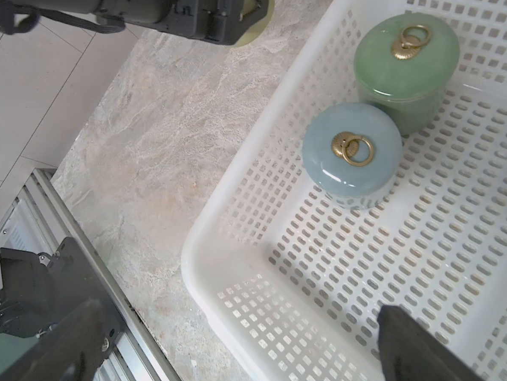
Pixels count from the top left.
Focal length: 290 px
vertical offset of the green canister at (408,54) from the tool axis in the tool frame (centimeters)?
Up 4.7 centimeters
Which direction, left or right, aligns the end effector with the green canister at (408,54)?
Right
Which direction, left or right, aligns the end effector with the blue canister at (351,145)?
Right
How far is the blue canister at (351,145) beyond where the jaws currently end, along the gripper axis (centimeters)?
Approx. 15.7 centimeters
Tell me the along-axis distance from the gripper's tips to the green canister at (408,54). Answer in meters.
Approx. 0.187 meters
